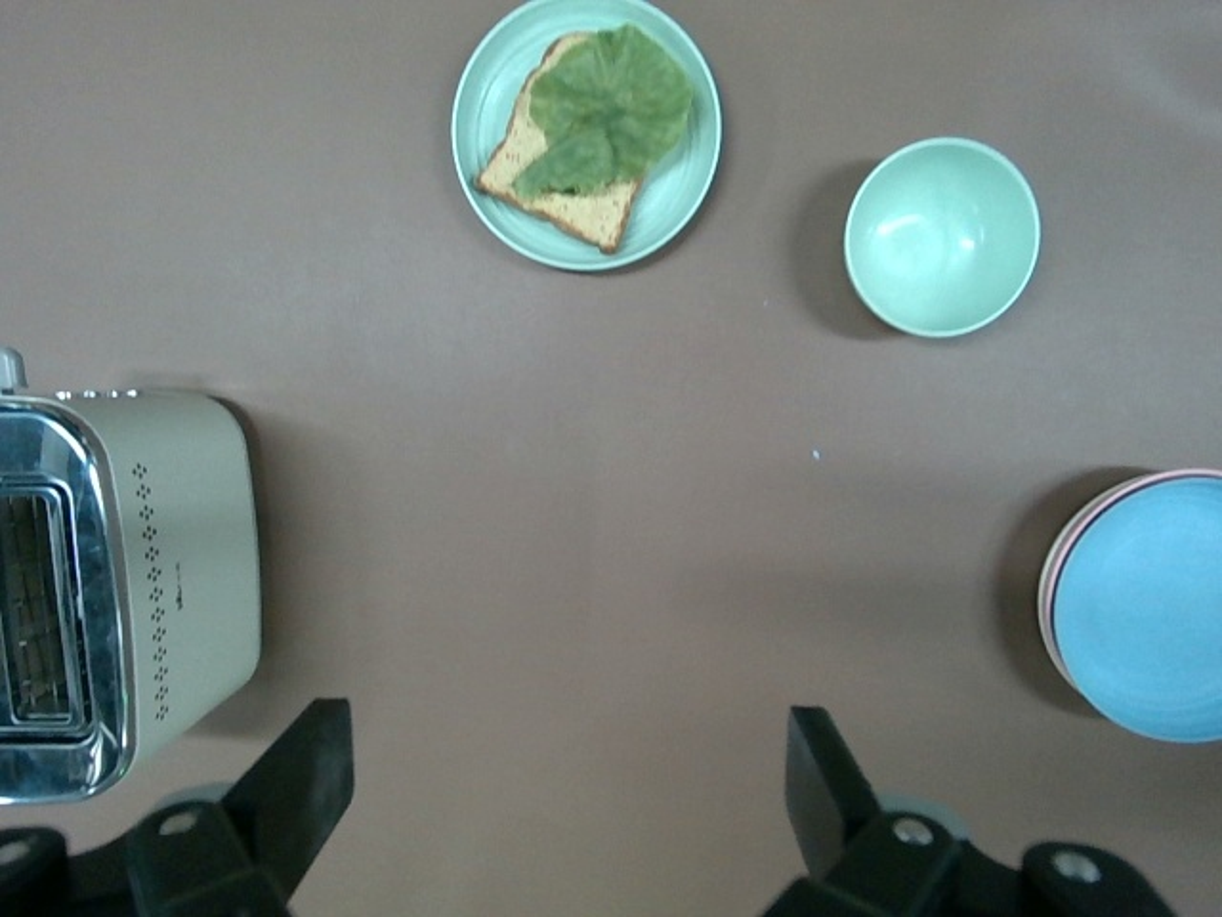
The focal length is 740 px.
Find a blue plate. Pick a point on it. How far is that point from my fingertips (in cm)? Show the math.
Where the fingertips would meet: pixel (570, 746), depth ~ 16.4 cm
Blue plate: pixel (510, 48), depth ~ 54.8 cm
Forward = object depth - fingertip depth = 54.8 - 16.4 = 38.4 cm
Right of the fingertips ~ -6.9 cm
Down from the fingertips ~ -37.4 cm
Straight-line distance = sqrt(forward**2 + right**2 + down**2) = sqrt(38.4**2 + (-6.9)**2 + (-37.4)**2) = 54.0 cm
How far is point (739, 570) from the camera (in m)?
0.597
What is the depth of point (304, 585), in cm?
61.3
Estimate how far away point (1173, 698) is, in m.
0.576
